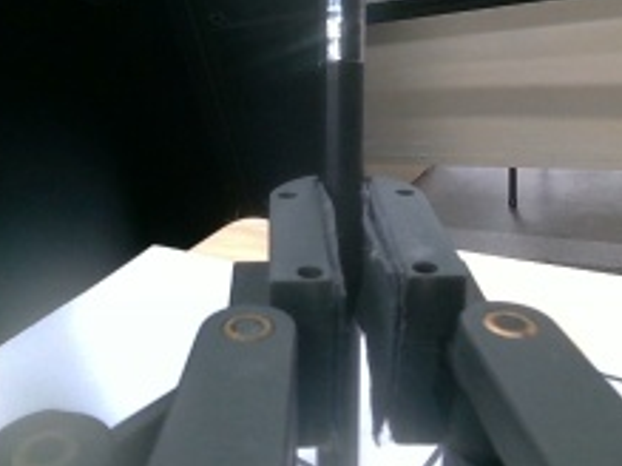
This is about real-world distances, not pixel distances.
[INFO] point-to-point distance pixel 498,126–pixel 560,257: 0.4 m.
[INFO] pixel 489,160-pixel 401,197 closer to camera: Pixel 401,197.
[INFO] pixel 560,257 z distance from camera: 1.5 m.
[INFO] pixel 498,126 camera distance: 1.5 m.
